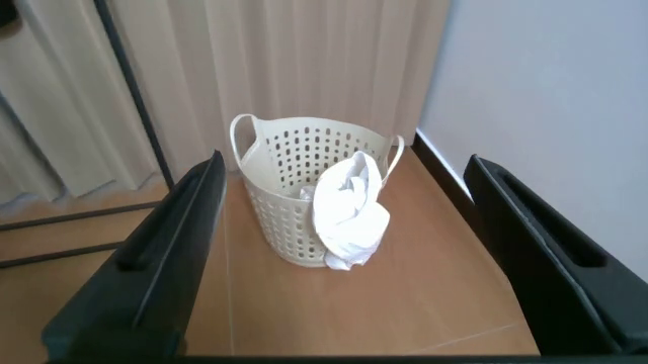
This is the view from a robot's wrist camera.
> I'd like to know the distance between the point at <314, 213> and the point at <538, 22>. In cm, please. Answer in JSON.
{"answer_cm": 70.7}
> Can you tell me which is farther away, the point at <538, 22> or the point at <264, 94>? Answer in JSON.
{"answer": "point at <264, 94>"}
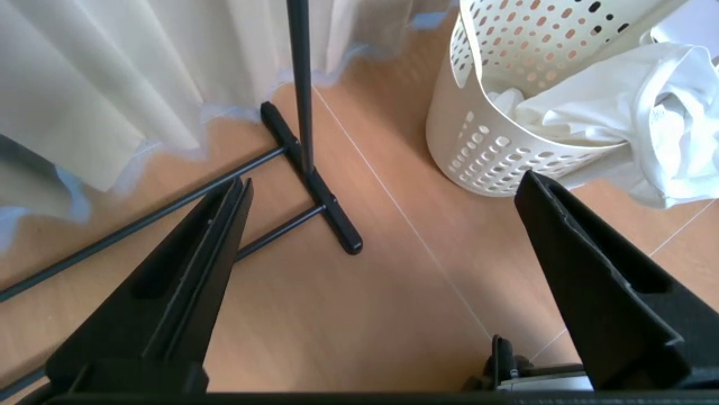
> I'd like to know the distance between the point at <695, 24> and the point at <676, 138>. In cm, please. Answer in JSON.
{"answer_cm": 22.7}
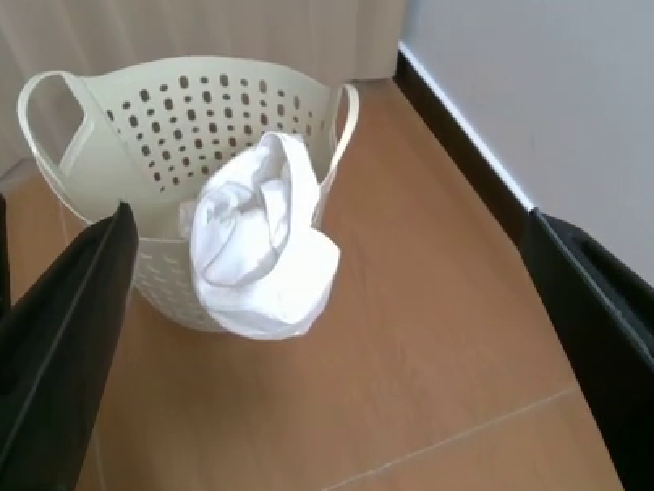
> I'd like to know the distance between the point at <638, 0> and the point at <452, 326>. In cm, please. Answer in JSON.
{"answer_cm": 53.8}
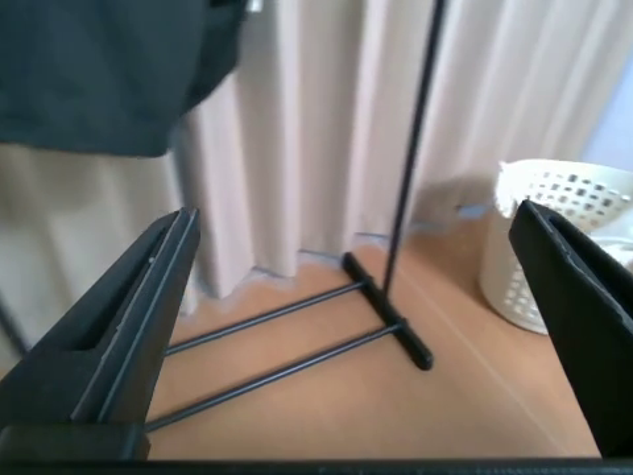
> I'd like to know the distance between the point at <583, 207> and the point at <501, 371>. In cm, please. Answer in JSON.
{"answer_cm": 52.7}
